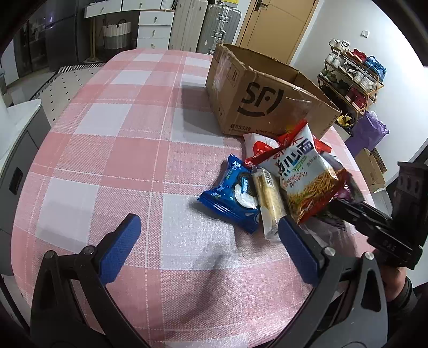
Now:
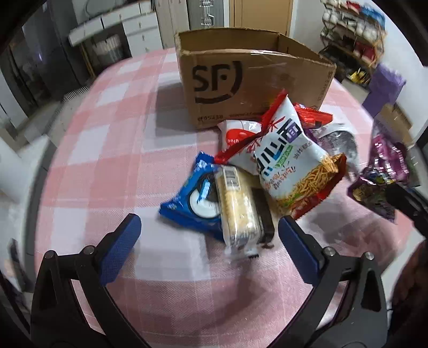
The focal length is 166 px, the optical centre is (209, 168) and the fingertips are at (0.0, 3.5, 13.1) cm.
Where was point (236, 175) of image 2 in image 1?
[270, 176]
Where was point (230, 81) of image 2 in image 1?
[270, 103]
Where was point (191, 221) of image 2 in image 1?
[229, 211]
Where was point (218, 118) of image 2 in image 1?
[246, 129]
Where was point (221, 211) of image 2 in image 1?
[261, 203]
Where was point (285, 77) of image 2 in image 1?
[306, 112]
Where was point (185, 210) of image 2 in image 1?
[229, 199]
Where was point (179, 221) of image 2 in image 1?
[216, 210]
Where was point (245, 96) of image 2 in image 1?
[274, 118]
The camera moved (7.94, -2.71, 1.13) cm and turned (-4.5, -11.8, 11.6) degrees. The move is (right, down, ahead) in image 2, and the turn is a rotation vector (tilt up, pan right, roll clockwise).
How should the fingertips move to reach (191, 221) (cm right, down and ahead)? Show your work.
In image 1: (229, 211)
Lens distortion: small
With the camera's turn undone = (229, 211) rotated by (4.5, 11.8, -11.6) degrees = (272, 191)
Parallax in x = 272 - 191 = 81 px
Pixels from centre = 272 - 209 = 63 px
Depth = (focal length · move right - pixels from centre · move ahead) / parallax = (166 · 7.94 - 63 · 1.13) / 81 = (1318.04 - 71.19) / 81 = 1246.85 / 81 = 15.4 cm
Right of the camera ≈ -1.7 cm
Down from the camera ≈ 5.1 cm
From the fingertips = (right, down, depth) - fingertips = (-1.7, 5.1, 15.4) - (0.0, 3.5, 13.1) = (-1.7, 1.6, 2.3) cm
Is that point where the fingertips would close? no
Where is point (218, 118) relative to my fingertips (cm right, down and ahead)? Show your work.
In image 1: (246, 129)
Lens distortion: small
With the camera's turn undone = (246, 129) rotated by (4.5, 11.8, -11.6) degrees = (274, 101)
Parallax in x = 274 - 218 = 56 px
Pixels from centre = 274 - 209 = 65 px
Depth = (focal length · move right - pixels from centre · move ahead) / parallax = (166 · 7.94 - 65 · 1.13) / 56 = (1318.04 - 73.45) / 56 = 1244.59 / 56 = 22.2 cm
Right of the camera ≈ 1.3 cm
Down from the camera ≈ -7.0 cm
From the fingertips = (right, down, depth) - fingertips = (1.3, -7.0, 22.2) - (0.0, 3.5, 13.1) = (1.3, -10.5, 9.1) cm
Is that point where the fingertips would close? no
